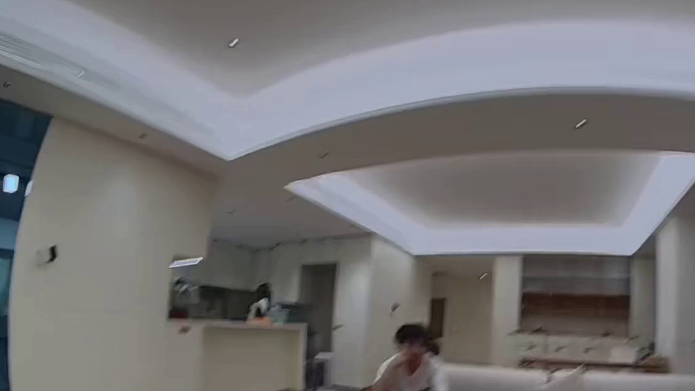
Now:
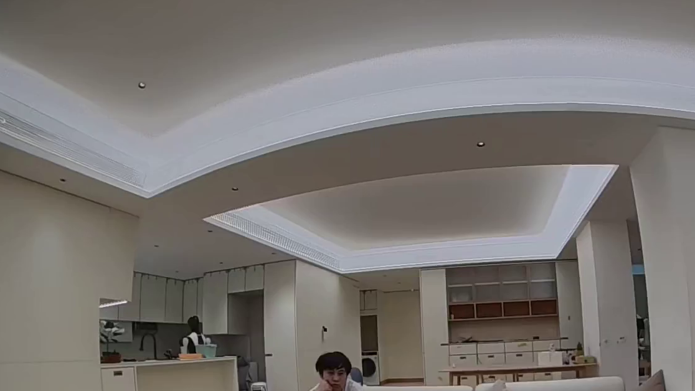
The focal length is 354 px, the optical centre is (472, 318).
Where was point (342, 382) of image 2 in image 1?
[421, 355]
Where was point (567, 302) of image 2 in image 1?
[640, 300]
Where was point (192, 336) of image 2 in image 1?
[262, 303]
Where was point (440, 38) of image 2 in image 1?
[543, 17]
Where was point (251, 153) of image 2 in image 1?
[343, 119]
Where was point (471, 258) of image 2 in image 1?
[548, 247]
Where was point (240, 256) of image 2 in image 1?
[317, 227]
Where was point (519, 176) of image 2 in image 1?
[606, 164]
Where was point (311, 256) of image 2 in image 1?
[387, 233]
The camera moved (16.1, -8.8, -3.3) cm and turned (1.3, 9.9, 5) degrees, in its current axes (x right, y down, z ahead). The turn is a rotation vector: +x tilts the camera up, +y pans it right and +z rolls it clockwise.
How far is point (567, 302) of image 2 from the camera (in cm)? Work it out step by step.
Same point in image 1: (640, 300)
Lens distortion: too large to triangulate
Depth ≈ 556.6 cm
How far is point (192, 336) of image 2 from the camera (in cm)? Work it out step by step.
Same point in image 1: (262, 303)
Lens distortion: too large to triangulate
Depth ≈ 426.2 cm
